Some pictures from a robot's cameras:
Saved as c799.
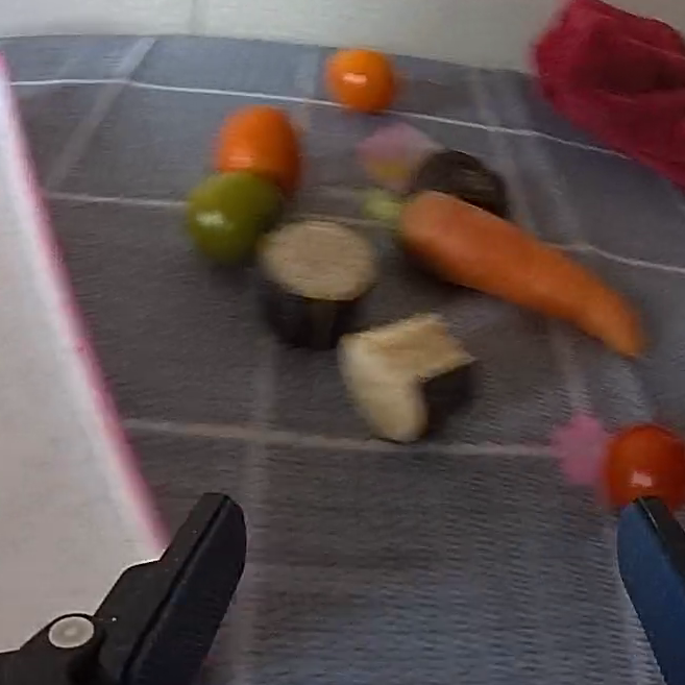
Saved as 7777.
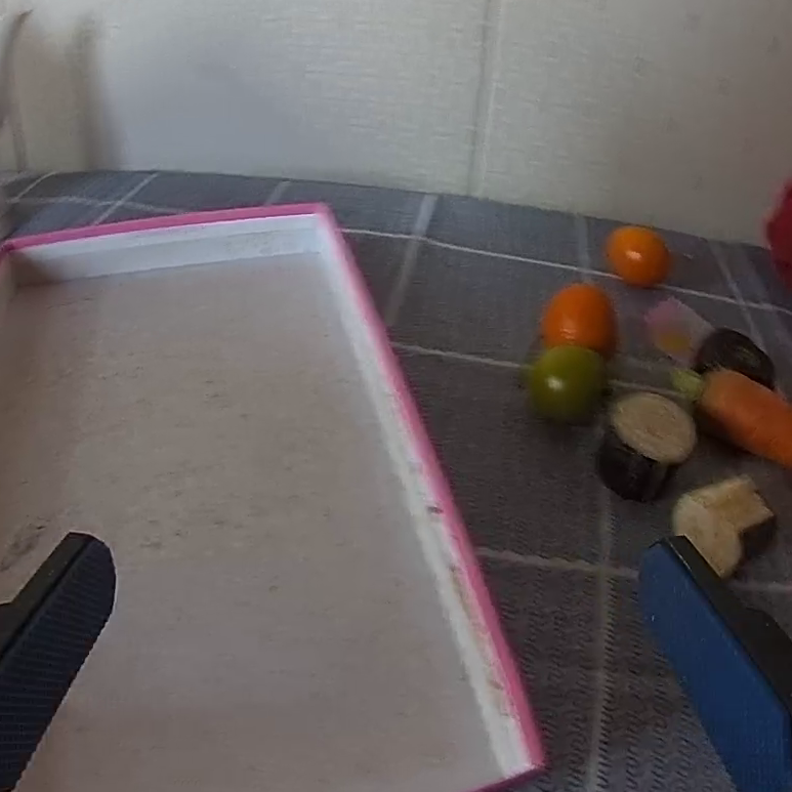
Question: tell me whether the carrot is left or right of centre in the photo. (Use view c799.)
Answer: right

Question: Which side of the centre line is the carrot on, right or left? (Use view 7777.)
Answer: right

